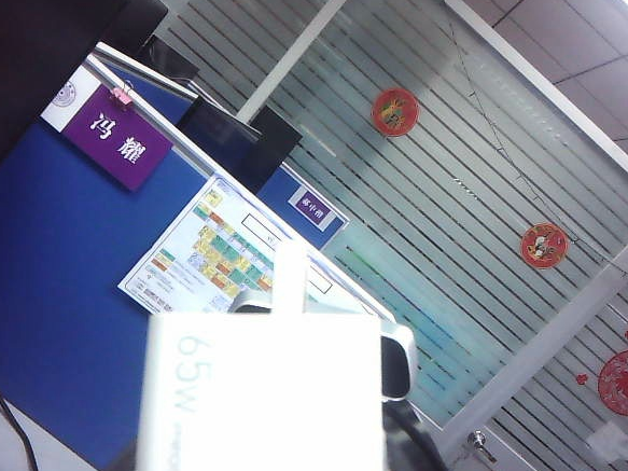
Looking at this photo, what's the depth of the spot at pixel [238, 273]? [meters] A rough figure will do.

0.7 metres

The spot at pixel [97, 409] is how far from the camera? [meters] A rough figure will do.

0.7 metres

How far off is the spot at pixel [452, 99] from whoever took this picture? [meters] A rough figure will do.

1.8 metres

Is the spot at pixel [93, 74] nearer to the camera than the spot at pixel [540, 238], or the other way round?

the spot at pixel [93, 74]

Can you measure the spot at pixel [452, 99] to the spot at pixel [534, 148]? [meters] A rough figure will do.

0.3 metres

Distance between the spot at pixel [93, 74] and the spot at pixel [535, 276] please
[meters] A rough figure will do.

1.7 metres

